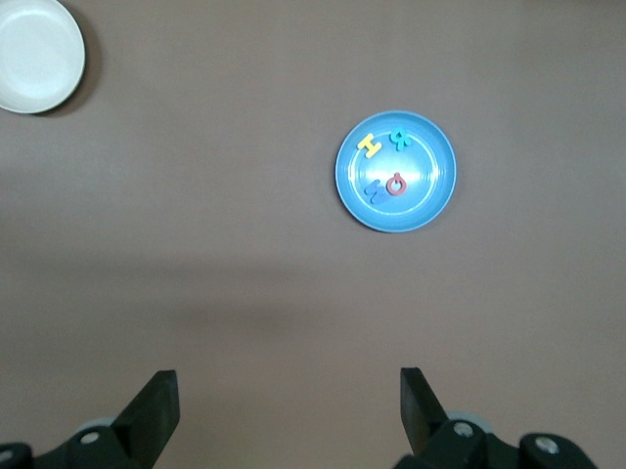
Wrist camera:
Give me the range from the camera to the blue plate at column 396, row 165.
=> 0.634 m
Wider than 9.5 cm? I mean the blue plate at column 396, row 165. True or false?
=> true
